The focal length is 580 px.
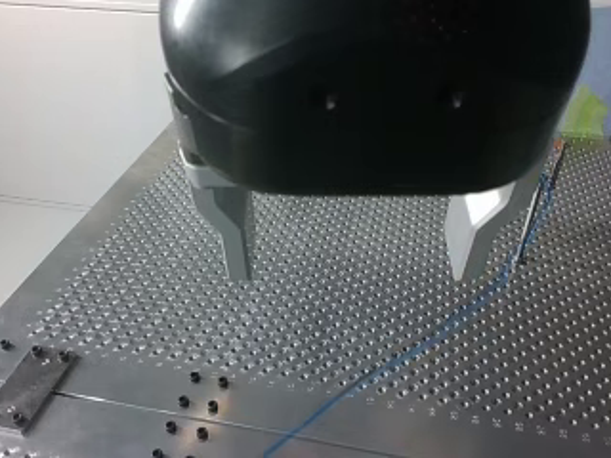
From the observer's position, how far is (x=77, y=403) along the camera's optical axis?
1.832 ft

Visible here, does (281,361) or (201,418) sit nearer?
(201,418)

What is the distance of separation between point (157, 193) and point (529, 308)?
54.1 cm

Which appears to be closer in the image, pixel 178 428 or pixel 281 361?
pixel 178 428

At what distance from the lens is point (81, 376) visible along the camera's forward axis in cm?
58.5

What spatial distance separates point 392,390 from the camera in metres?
0.57

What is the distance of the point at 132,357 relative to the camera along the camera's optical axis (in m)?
0.61

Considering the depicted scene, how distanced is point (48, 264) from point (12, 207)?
5.069 feet

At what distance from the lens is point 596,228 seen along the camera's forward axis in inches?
31.69

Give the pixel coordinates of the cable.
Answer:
(394, 359)

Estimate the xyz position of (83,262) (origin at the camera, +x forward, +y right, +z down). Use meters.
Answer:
(0.735, -0.281, 0.042)

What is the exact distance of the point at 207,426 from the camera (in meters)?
0.54

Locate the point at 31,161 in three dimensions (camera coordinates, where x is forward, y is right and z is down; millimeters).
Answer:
(1972, -921, -227)

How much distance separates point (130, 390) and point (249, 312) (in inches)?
6.13

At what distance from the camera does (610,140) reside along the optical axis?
102.0cm

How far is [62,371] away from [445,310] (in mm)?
420

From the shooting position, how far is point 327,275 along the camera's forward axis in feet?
2.35

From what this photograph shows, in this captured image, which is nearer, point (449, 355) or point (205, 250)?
point (449, 355)
